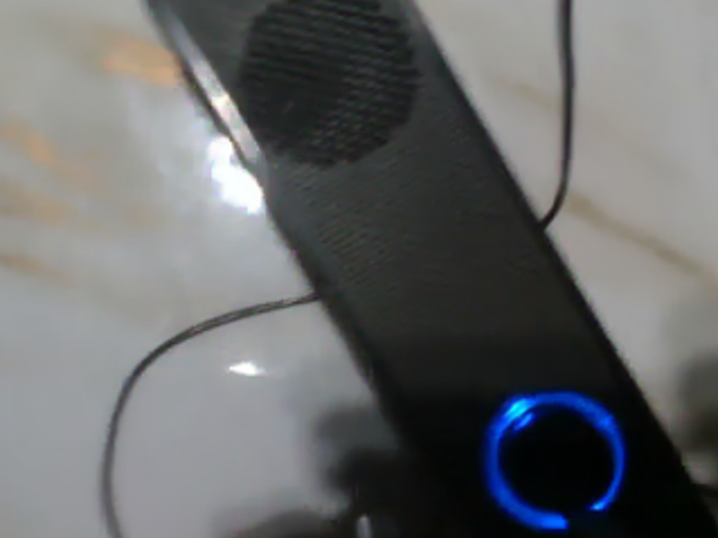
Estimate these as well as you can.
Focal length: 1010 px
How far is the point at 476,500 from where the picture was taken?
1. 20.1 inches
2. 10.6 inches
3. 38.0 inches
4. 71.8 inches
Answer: 2. 10.6 inches
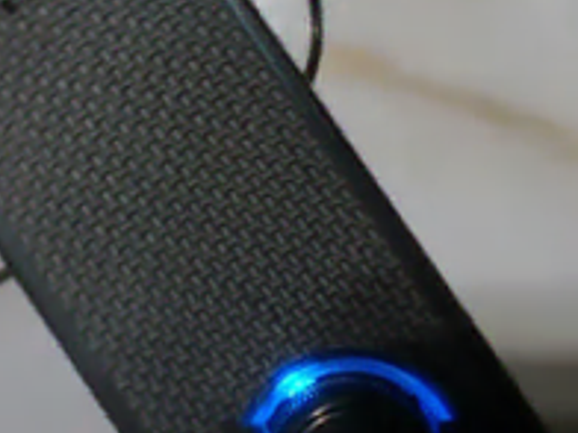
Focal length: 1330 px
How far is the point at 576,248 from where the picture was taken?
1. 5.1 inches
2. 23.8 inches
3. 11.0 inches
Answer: 3. 11.0 inches
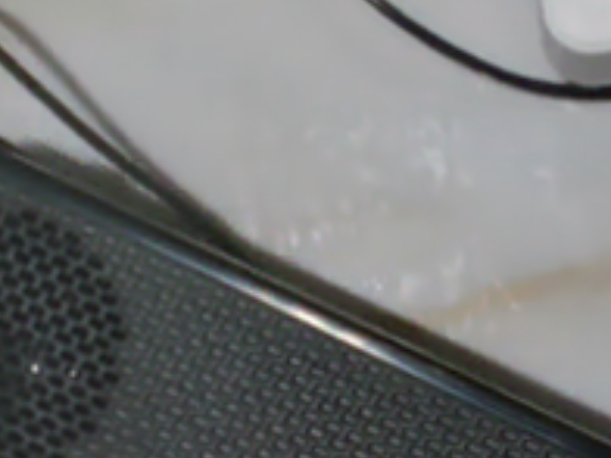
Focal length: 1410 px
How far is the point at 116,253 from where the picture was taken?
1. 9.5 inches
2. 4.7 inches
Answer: 1. 9.5 inches
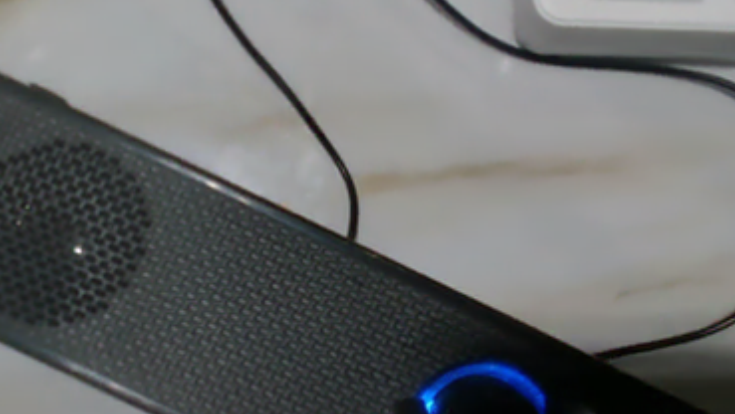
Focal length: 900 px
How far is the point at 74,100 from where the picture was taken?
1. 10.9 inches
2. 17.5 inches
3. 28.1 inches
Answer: 1. 10.9 inches
